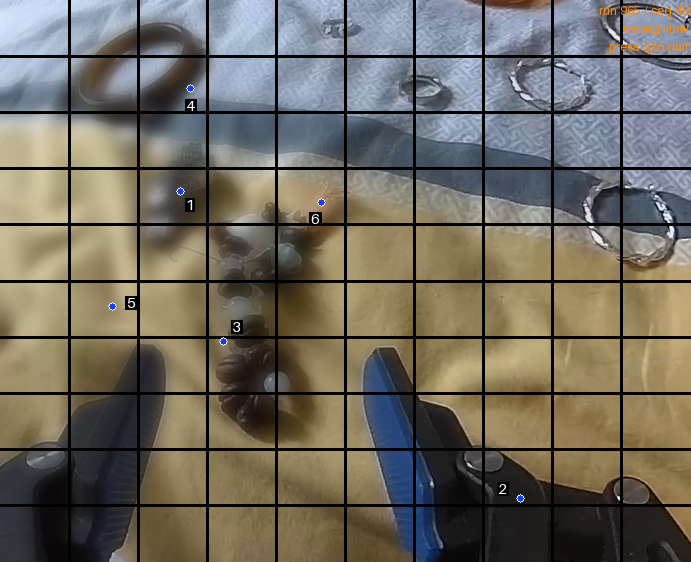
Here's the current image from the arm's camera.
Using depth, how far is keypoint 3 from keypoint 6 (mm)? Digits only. 64
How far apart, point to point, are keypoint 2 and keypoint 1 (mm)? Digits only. 170
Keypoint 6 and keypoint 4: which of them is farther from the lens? keypoint 4
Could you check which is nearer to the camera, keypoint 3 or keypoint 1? keypoint 3
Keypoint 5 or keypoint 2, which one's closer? keypoint 2
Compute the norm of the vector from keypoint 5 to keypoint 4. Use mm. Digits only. 123
